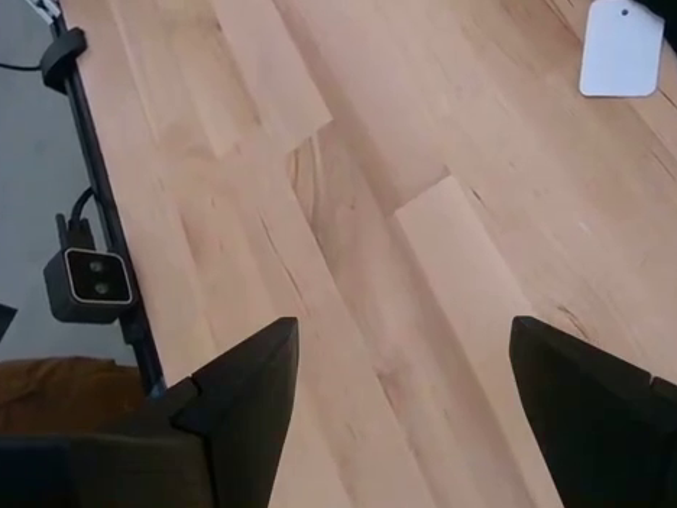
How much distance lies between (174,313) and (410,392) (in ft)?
0.615

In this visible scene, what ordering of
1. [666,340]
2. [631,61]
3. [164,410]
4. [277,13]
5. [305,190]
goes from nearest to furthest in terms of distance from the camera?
1. [164,410]
2. [666,340]
3. [631,61]
4. [305,190]
5. [277,13]

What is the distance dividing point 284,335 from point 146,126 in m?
0.362

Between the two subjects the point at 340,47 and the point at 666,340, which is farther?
the point at 340,47

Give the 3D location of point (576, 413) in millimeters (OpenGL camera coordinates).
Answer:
(41, -27, -77)

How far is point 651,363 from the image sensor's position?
0.206m

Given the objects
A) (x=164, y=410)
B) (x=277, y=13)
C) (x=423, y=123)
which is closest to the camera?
(x=164, y=410)

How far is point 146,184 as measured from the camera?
0.389 m

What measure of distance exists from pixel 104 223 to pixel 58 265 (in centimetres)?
7.6

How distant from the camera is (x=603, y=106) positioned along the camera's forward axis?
0.233 m

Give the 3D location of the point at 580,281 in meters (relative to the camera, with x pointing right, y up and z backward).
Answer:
(0.120, -0.014, -0.225)

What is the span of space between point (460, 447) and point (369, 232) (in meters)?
0.131

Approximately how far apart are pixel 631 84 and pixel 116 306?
349 millimetres

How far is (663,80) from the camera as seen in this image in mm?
221

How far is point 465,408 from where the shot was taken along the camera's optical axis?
9.56 inches

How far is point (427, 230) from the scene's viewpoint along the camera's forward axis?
268mm

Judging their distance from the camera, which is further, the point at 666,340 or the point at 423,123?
the point at 423,123

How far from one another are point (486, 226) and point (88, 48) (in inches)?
16.61

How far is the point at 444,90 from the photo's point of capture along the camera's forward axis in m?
0.277

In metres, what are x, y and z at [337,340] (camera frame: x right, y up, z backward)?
(0.000, -0.052, -0.284)

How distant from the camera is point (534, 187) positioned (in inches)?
9.57

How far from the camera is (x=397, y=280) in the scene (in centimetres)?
27.2

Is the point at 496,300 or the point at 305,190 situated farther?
the point at 305,190
